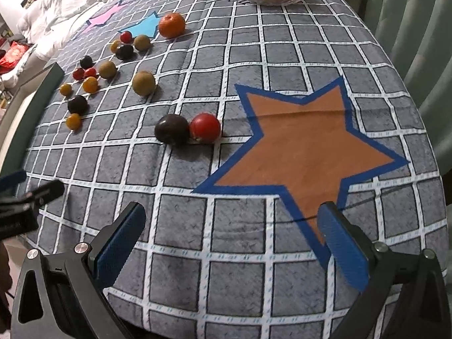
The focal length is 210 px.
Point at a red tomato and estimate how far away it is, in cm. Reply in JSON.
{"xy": [205, 127], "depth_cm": 14.5}
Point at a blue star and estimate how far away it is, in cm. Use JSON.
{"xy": [147, 27], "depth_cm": 29.6}
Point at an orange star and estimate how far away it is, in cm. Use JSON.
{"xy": [304, 153], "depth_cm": 14.1}
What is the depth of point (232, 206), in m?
0.131
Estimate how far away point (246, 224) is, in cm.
12.4
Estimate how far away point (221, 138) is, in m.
0.159
